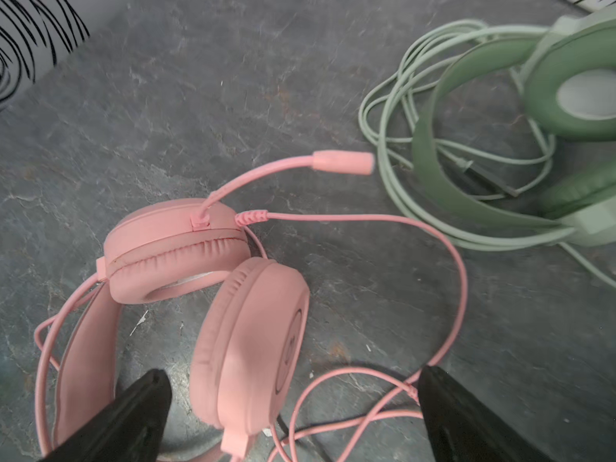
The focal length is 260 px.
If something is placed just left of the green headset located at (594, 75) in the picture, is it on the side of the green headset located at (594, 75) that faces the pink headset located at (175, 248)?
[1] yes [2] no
[1] yes
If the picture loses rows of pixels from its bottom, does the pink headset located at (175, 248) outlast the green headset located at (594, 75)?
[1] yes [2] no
[2] no
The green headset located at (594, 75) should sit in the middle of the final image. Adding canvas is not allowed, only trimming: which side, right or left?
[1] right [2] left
[2] left
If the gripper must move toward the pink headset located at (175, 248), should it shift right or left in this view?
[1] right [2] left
[2] left
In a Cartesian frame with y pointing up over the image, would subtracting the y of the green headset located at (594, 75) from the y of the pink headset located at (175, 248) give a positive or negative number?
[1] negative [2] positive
[1] negative
